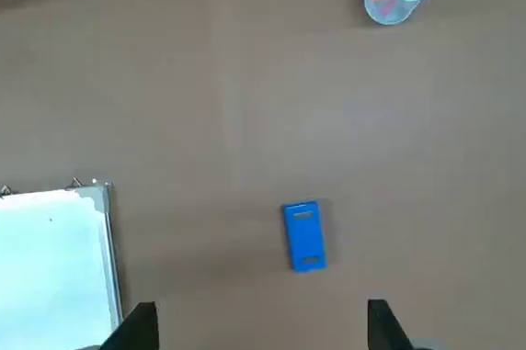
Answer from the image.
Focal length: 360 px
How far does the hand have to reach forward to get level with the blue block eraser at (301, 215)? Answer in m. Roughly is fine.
0.40 m
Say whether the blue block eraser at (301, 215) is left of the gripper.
no
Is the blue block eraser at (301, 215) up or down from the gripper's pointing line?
down
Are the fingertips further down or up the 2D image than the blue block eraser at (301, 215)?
down
